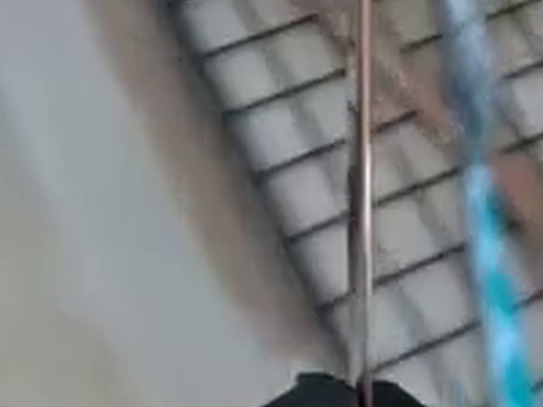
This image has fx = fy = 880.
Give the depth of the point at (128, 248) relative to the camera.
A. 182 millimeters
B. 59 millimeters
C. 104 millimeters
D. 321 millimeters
D. 321 millimeters
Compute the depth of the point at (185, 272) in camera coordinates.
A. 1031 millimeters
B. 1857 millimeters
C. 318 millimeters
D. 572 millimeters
C. 318 millimeters
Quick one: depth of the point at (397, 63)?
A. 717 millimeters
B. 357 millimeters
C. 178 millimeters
B. 357 millimeters
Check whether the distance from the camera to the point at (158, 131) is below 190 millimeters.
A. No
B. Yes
A. No
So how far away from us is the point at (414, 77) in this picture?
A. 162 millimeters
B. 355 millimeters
B. 355 millimeters
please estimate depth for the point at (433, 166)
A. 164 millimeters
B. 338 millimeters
B. 338 millimeters
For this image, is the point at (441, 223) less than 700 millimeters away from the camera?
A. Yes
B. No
A. Yes
